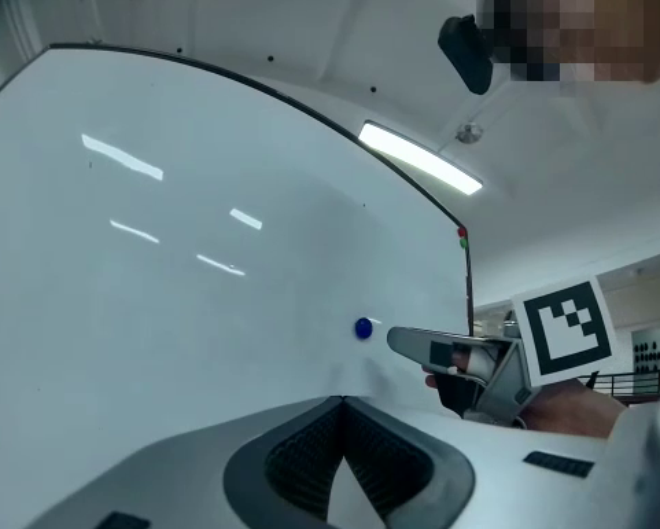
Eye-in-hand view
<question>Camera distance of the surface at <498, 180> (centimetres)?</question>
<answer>202.2</answer>
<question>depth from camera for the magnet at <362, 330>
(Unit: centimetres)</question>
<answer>27.6</answer>
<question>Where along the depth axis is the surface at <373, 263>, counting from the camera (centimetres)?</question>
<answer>32.6</answer>
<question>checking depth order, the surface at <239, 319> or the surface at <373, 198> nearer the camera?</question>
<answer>surface at <239, 319></answer>
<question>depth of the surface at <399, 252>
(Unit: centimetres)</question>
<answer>36.6</answer>
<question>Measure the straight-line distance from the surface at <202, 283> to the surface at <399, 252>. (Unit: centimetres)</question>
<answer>31.1</answer>
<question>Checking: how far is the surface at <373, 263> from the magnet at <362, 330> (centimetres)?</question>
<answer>11.0</answer>
